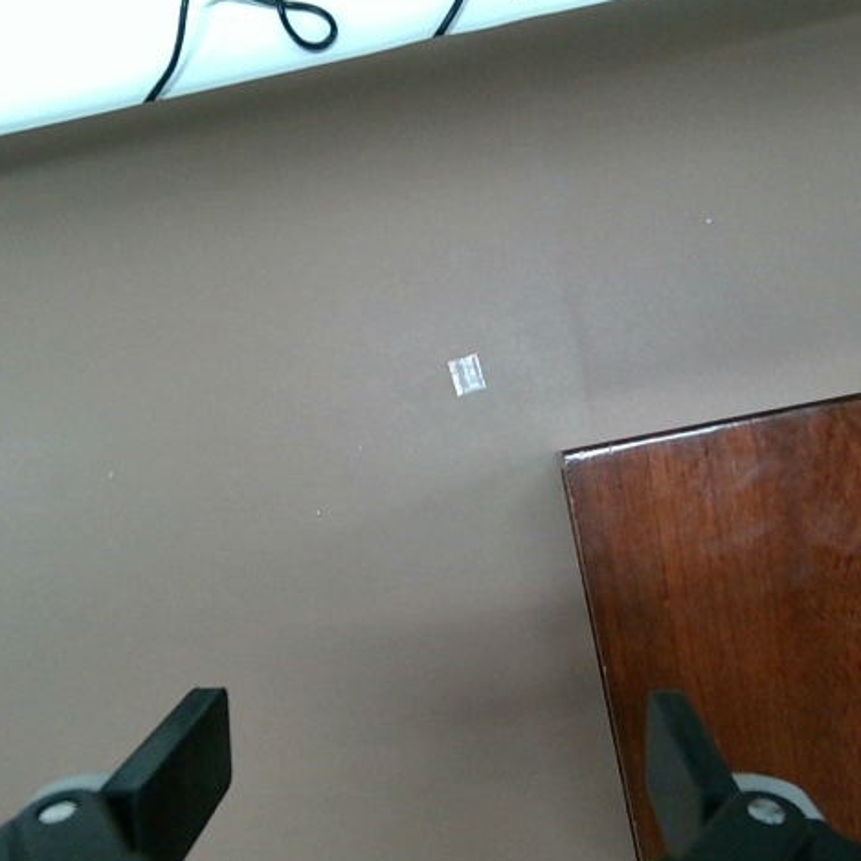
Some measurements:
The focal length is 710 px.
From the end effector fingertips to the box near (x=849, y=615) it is 267 mm.
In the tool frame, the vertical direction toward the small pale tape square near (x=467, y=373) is up.
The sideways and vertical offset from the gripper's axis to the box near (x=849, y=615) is 190 mm right and 41 mm down.
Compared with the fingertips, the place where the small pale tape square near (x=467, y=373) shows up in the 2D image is higher.
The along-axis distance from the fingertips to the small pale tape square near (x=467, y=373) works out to 419 mm.
